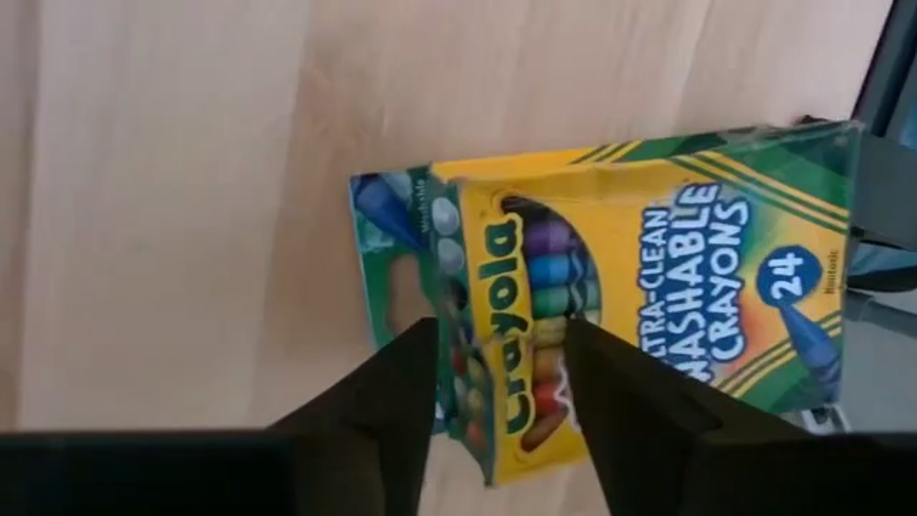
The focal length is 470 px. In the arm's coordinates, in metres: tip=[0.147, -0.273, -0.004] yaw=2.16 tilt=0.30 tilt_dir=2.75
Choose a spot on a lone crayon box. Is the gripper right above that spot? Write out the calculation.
Lone crayon box: at (645, 265)
Spot straight below the gripper: (505, 343)
Gap right in the picture ≈ 0.027 m
Gap up in the picture ≈ 0.019 m
Picture right, in the arm's axes = (cos(yaw), sin(yaw)) = (cos(2.16), sin(2.16)) = (-0.556, 0.831)
Picture up, in the arm's axes = (-sin(yaw), cos(yaw)) = (-0.831, -0.556)
Move = gap right · picture right + gap up · picture up = 0.027 · (-0.556, 0.831) + 0.019 · (-0.831, -0.556) = (-0.031, 0.012) m
New position = tip + move = (0.147, -0.273) + (-0.031, 0.012) = (0.116, -0.261) m
Length of the move = √((-0.031)² + 0.012²) = 0.033 m
Lined up (within 0.02 m)? 0.033 ≥ 0.02, so no
